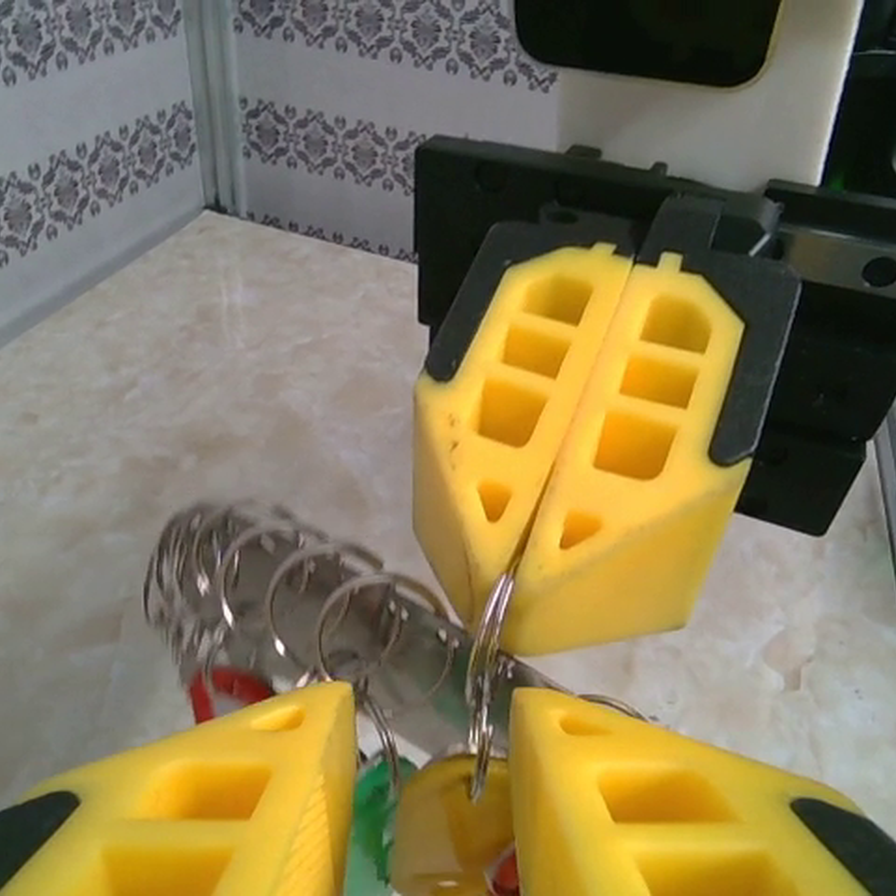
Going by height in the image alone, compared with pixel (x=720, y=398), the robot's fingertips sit lower.
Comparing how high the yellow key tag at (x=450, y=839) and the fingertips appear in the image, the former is lower.
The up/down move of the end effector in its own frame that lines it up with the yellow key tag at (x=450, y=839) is 0.6 inches down.
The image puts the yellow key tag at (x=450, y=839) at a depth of 3.8 inches.
